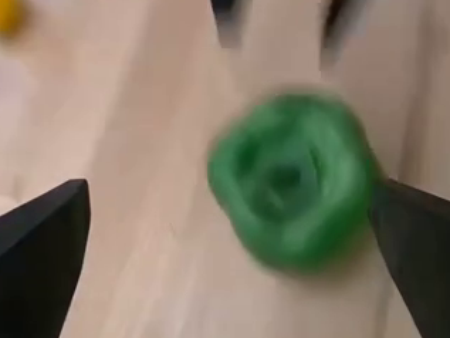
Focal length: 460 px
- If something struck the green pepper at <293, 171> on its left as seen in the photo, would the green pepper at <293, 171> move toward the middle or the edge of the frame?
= the edge
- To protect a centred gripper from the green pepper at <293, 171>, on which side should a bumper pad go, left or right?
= right
